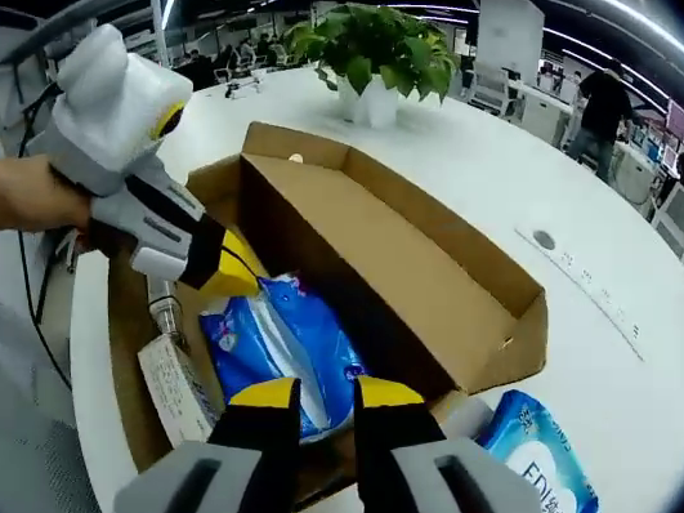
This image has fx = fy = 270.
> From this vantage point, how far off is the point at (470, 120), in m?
0.67 meters
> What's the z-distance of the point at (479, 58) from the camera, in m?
3.65 meters
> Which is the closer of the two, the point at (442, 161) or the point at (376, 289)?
The point at (376, 289)
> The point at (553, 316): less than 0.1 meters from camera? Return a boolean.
False
